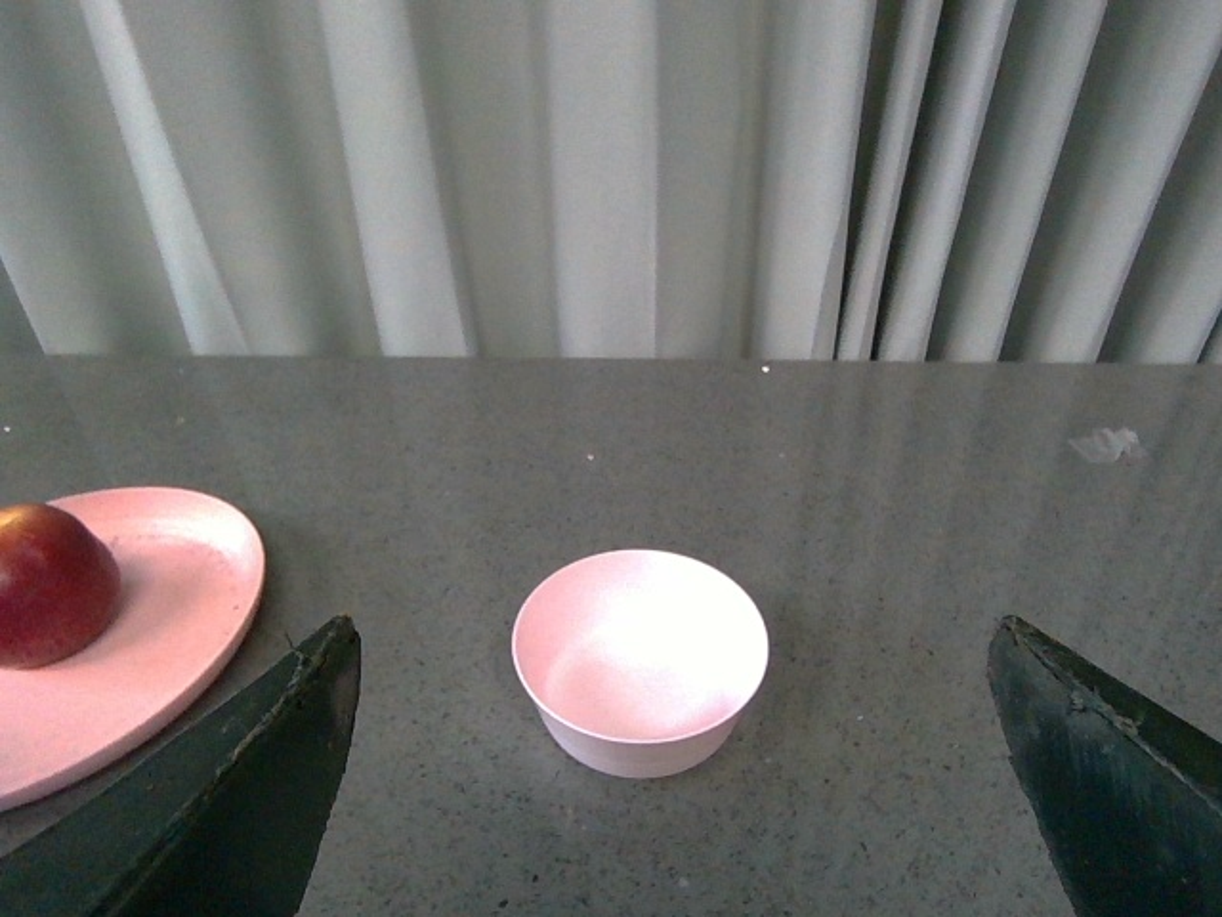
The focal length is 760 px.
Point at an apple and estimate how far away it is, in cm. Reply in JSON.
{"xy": [46, 585], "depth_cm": 37.9}
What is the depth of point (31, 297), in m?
0.707
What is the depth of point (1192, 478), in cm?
54.9
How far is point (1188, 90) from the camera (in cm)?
54.3
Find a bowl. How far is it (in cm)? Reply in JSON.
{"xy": [640, 658], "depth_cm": 40.8}
